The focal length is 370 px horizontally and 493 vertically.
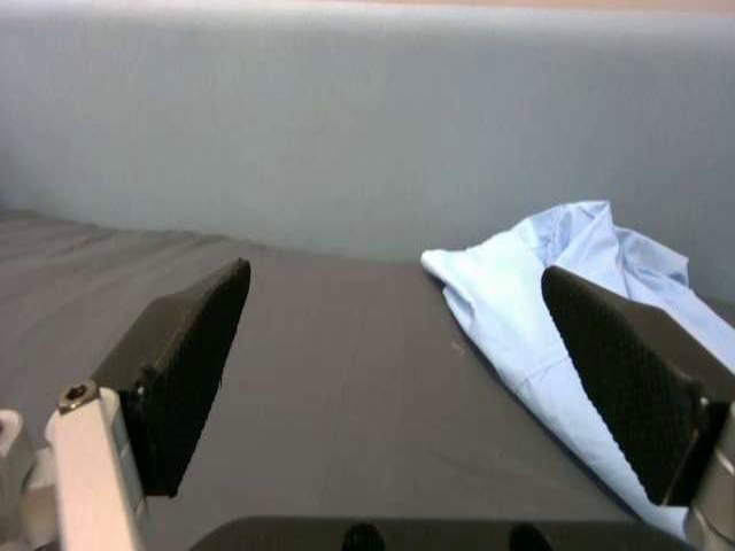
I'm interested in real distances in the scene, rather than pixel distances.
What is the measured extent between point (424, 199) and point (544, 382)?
387mm

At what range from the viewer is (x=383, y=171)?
70.6 cm

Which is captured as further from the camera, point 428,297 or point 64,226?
point 64,226

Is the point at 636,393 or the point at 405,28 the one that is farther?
the point at 405,28

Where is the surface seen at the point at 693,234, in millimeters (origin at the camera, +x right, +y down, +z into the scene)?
(596, -59, 667)

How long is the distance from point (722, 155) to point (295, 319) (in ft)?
2.40

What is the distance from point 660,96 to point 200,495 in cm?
77.6

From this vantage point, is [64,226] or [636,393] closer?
[636,393]

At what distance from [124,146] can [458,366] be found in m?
0.75

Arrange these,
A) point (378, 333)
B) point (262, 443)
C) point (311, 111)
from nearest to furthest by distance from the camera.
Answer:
point (262, 443) < point (378, 333) < point (311, 111)

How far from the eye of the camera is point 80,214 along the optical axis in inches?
33.56

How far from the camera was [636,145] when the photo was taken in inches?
24.86

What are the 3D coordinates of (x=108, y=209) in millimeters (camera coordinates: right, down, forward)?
(-576, -116, 835)

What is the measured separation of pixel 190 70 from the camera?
697 millimetres

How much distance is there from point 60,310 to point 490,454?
57.7cm

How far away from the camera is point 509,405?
15.62 inches

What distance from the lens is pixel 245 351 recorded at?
45.7 cm

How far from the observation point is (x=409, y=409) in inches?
15.47

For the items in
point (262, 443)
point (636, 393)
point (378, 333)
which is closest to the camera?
point (636, 393)

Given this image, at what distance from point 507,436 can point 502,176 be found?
0.42 m

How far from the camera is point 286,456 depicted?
0.34m

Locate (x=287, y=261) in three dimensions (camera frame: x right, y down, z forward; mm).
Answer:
(-142, -24, 696)

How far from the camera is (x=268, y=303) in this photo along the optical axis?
55.6cm
